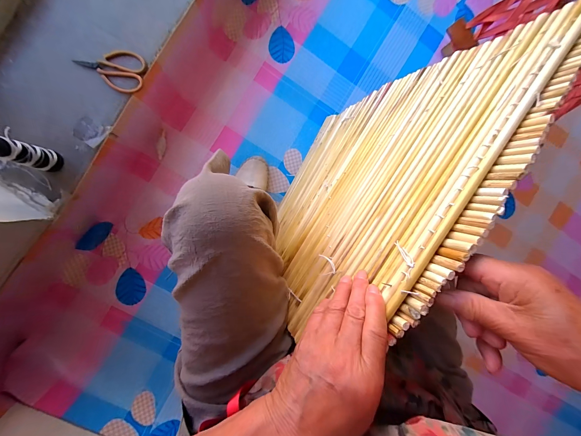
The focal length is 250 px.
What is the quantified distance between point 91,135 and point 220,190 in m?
0.39

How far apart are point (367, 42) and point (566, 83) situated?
577 millimetres

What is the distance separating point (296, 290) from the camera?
347mm

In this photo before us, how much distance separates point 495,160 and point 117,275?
75.4 cm

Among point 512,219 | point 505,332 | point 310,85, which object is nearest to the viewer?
point 505,332

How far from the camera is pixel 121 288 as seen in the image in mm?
615

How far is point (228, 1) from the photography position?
58.4 cm

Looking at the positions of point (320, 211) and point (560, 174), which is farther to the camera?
point (560, 174)

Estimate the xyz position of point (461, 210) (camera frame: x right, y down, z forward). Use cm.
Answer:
(14.6, -0.7, 21.2)

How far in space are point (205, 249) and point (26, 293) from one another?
589 mm

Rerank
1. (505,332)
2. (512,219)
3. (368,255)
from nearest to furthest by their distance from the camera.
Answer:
(505,332) → (368,255) → (512,219)

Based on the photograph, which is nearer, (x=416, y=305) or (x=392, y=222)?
(x=416, y=305)

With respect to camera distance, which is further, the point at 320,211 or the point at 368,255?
the point at 320,211

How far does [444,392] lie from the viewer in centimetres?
26.7

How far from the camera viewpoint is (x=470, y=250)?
193 millimetres

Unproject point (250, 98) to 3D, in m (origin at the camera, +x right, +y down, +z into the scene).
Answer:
(-0.102, -0.304, 0.631)

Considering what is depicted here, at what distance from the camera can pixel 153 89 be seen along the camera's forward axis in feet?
1.62

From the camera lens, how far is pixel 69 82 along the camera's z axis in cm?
42.8

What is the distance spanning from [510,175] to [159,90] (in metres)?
0.59

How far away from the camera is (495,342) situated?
7.47 inches

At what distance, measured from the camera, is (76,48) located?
0.43 m

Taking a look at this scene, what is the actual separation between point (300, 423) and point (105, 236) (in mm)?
638

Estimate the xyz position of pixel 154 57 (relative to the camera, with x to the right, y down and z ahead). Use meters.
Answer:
(-0.249, -0.293, 0.453)
